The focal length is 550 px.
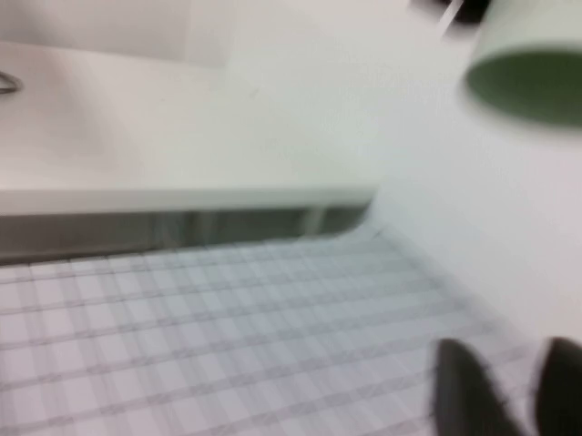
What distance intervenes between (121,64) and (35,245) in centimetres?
57.3

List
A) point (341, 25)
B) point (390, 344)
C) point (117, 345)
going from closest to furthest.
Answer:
point (117, 345) → point (390, 344) → point (341, 25)

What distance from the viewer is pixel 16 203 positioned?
0.639m

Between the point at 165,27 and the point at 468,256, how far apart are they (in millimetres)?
839

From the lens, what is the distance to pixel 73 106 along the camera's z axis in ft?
2.932

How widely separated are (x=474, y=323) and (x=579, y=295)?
5.32 inches

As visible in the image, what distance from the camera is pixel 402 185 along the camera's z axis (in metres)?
0.810

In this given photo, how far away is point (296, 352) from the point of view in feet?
1.885

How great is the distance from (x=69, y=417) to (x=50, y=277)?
0.192 m

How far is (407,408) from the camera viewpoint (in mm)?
541

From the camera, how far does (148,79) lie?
111.5cm

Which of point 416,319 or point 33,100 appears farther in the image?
point 33,100

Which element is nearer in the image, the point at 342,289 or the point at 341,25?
the point at 342,289

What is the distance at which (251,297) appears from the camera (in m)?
0.643

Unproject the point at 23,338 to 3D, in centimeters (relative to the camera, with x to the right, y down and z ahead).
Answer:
(-24.7, 11.1, 50.7)

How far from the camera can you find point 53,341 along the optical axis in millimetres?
513

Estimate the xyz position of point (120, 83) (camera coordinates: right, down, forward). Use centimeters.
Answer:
(-32.4, -25.7, 105.2)

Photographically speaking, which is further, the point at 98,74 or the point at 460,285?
the point at 98,74

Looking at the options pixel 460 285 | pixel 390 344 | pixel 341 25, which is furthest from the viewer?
pixel 341 25

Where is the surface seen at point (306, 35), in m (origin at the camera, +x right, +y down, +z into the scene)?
(0.026, -0.313, 0.952)

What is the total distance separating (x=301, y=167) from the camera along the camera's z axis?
90.2cm

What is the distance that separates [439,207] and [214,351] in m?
0.377

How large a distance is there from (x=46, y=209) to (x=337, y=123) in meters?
0.476
